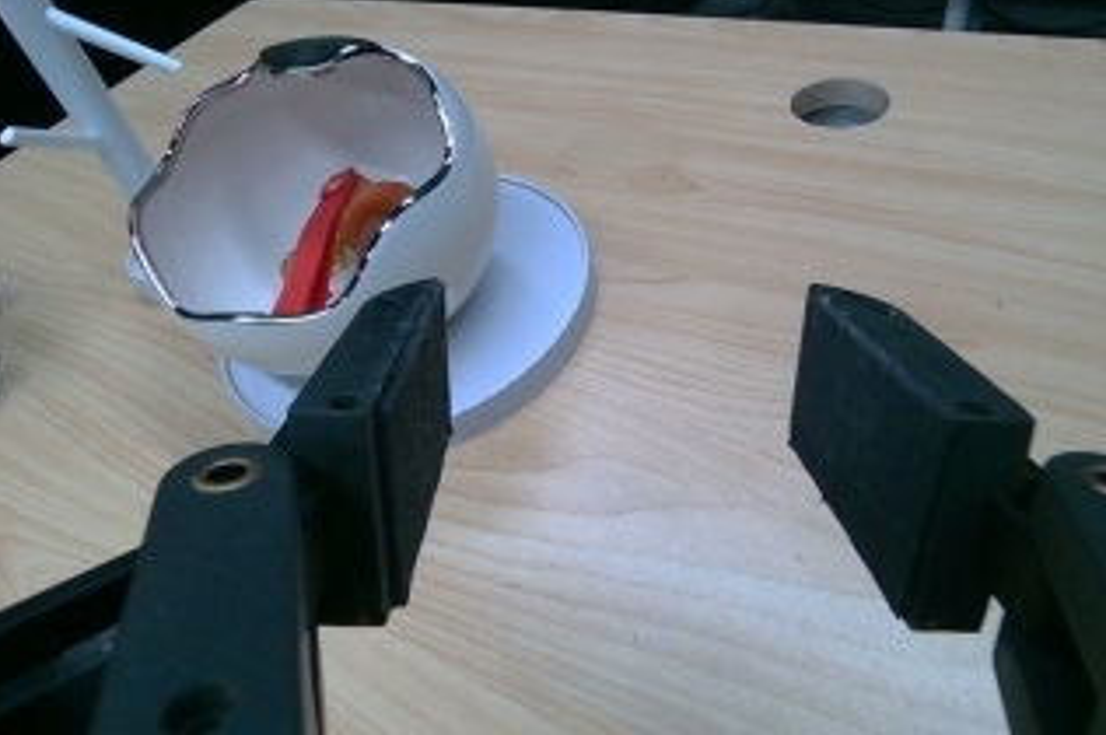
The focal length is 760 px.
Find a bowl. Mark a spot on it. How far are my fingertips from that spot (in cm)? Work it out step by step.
Where the fingertips would meet: pixel (622, 359), depth ≈ 11.2 cm
Bowl: pixel (313, 201), depth ≈ 34.8 cm
Ahead = object depth − fingertip depth = 34.8 − 11.2 = 23.6 cm
Right of the fingertips ≈ -12.3 cm
Down from the fingertips ≈ -5.8 cm
Straight-line distance = √(ahead² + right² + down²) = √(23.6² + (-12.3)² + (-5.8)²) = 27.2 cm
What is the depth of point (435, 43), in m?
0.55
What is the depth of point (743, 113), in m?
0.41
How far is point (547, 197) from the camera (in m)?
0.37
